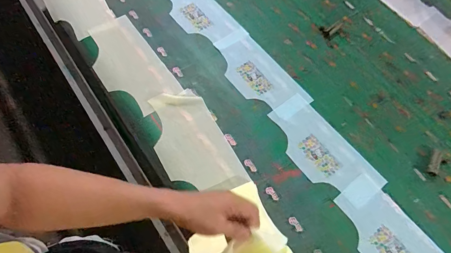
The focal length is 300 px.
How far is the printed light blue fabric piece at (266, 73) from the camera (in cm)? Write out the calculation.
Edges: (220, 40), (294, 114)
Physical span ≈ 27.4 cm
Span in the image = √((294 − 220)² + (114 − 40)²) = 105 px
Distance from the camera = focal length × physical span / span in the image = 300 × 27.4 / 105 = 78.3 cm
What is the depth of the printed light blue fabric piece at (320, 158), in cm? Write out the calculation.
Edges: (275, 108), (368, 201)
Physical span ≈ 30.8 cm
Span in the image = √((368 − 275)² + (201 − 108)²) = 132 px
Distance from the camera = focal length × physical span / span in the image = 300 × 30.8 / 132 = 70.0 cm
